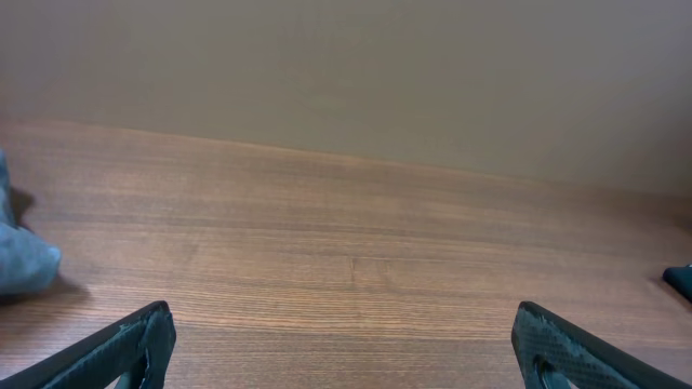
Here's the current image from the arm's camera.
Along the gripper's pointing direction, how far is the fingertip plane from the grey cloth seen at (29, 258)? I'd say 13.4 centimeters.
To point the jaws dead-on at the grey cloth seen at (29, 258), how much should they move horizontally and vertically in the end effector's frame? Go 22.8 centimeters left and 7.9 centimeters down.
